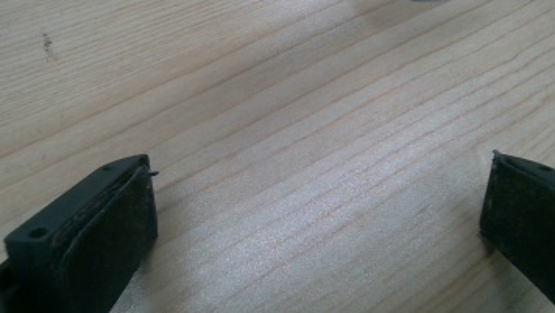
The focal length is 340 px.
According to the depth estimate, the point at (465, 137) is 107 mm from the camera.
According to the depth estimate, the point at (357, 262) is 92 mm from the camera.
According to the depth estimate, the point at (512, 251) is 78 mm from the camera.
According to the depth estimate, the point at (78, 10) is 135 mm from the camera.
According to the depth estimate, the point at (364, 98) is 114 mm from the camera.
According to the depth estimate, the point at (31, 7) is 136 mm from the camera.
